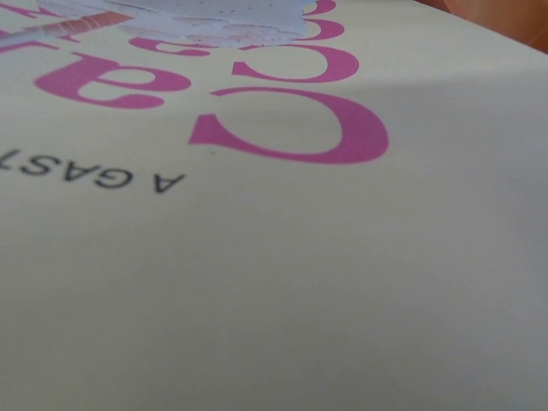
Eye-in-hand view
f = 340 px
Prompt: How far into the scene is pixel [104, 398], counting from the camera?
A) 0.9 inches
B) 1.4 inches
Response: B

